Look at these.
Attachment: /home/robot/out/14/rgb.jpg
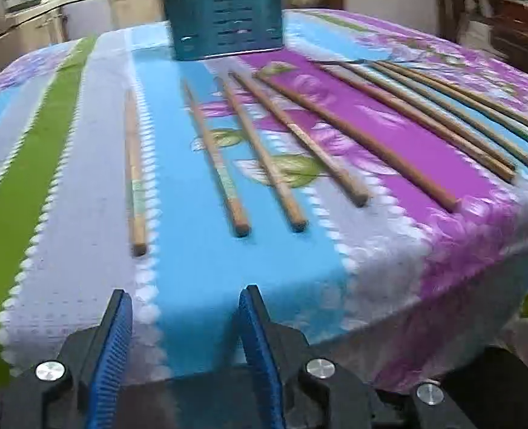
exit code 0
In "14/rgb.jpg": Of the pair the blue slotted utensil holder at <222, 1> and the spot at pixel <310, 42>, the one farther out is the spot at pixel <310, 42>.
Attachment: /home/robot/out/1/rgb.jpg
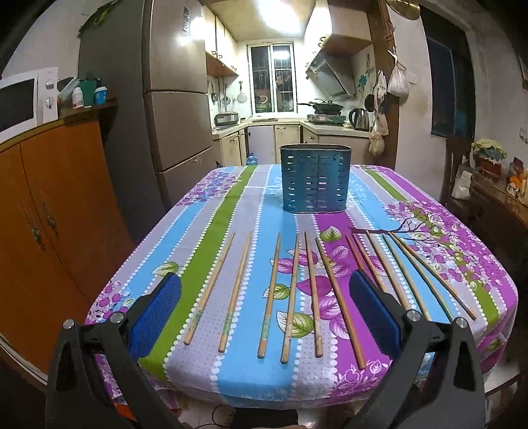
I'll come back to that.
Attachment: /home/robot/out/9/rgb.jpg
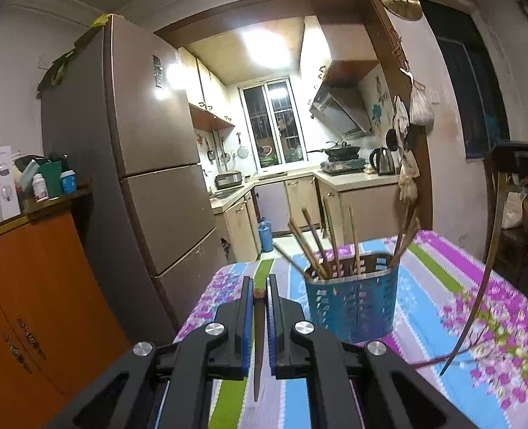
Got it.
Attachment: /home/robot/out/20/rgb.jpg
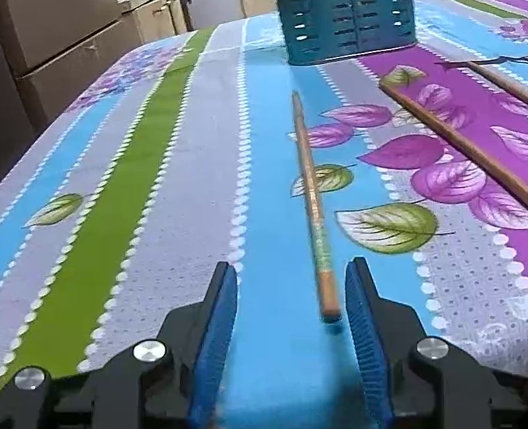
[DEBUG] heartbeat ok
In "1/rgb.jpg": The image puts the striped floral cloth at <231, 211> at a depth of 462 millimeters.
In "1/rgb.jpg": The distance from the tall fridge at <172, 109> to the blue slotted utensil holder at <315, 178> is 731 millimeters.
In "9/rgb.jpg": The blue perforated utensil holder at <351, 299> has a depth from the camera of 306 millimeters.
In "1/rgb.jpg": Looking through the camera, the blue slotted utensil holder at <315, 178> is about 397 millimeters away.
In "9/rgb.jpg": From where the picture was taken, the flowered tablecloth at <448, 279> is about 393 millimeters away.
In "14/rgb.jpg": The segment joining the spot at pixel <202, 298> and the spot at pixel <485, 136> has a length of 241 millimeters.
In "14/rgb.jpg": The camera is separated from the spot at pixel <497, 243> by 176 millimeters.
